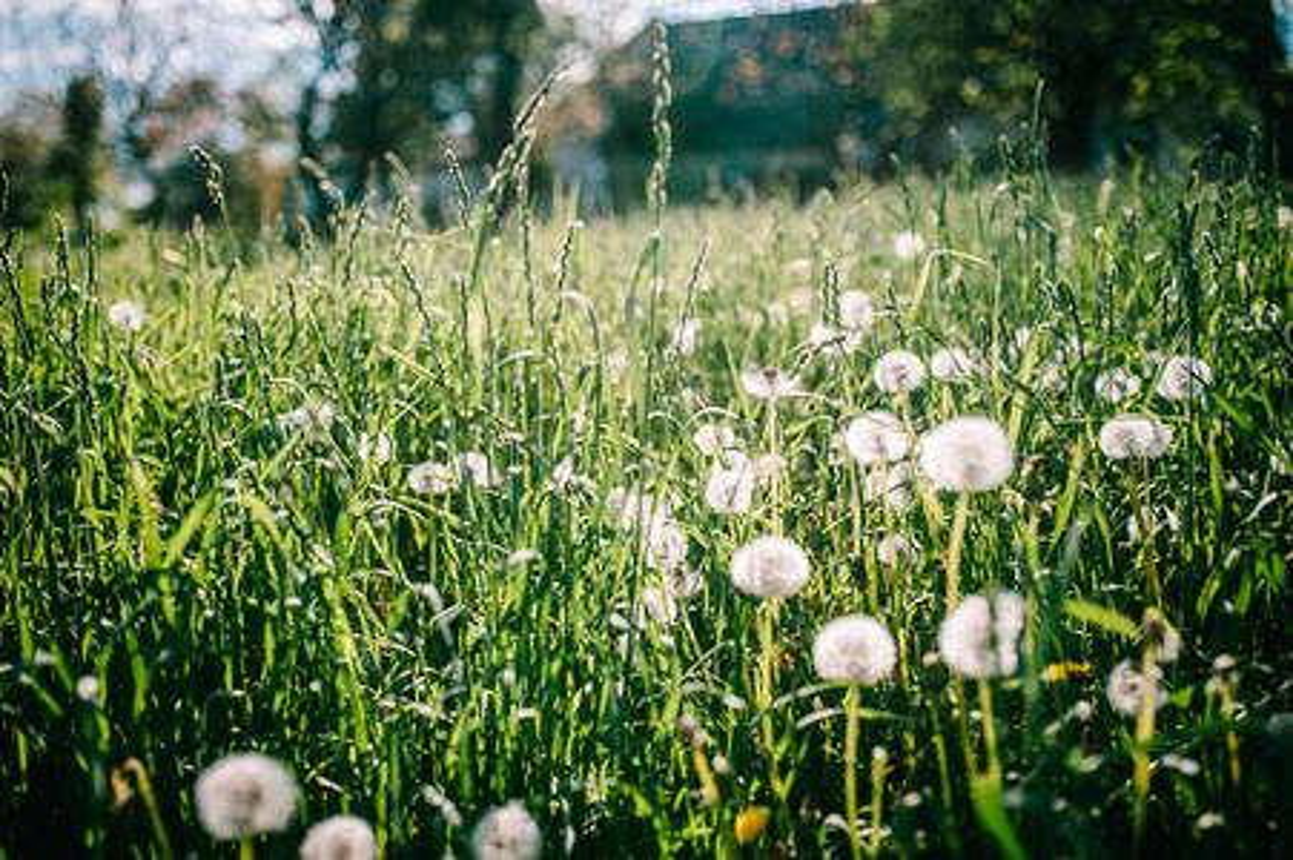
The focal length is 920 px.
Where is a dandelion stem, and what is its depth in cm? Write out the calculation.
Location: (956, 551)
Edges: (950, 609), (961, 494)
Apparent span = sqrt((961 - 950)^2 + (609 - 494)^2) = 116 px
True span ≈ 6.4 cm
Distance from the camera = focal length * true span / apparent span = 920 * 6.4 / 116 = 50.8 cm
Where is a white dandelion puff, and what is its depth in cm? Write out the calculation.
Location: (245, 798)
Edges: (199, 804), (293, 789)
Apparent span = sqrt((293 - 199)^2 + (804 - 789)^2) = 95 px
True span ≈ 4.2 cm
Distance from the camera = focal length * true span / apparent span = 920 * 4.2 / 95 = 40.7 cm
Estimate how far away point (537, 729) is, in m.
0.551
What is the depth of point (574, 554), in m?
0.640
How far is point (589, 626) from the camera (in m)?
0.594
